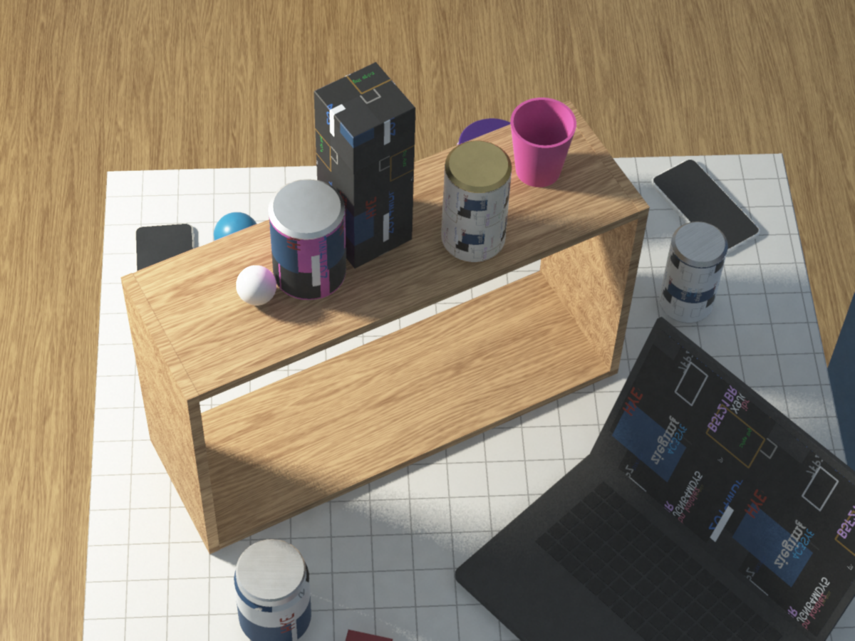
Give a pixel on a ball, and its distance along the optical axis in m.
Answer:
(256, 285), 1.888 m

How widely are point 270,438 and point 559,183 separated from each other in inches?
17.94

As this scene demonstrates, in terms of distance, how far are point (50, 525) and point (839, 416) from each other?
3.973 ft

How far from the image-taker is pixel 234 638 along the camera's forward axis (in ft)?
6.74

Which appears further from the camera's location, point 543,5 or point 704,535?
point 543,5

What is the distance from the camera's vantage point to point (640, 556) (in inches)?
83.04

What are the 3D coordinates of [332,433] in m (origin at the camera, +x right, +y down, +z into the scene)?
(-0.109, 0.129, 2.190)

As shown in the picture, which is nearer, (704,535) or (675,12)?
(704,535)

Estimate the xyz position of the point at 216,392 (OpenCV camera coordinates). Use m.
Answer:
(-0.206, 0.070, 1.867)

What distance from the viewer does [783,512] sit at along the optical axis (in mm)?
2028

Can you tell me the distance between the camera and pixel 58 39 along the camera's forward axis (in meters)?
3.52

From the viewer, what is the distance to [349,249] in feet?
6.34

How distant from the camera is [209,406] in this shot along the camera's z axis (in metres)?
2.22

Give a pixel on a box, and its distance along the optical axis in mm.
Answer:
[368,159], 1817 mm

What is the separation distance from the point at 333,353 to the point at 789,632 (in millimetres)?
619

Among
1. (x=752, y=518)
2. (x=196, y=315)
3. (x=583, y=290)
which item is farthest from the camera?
(x=583, y=290)

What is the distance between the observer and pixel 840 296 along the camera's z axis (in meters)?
3.23

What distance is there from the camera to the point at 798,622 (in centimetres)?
206.0

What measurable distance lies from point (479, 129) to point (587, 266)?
8.88 inches
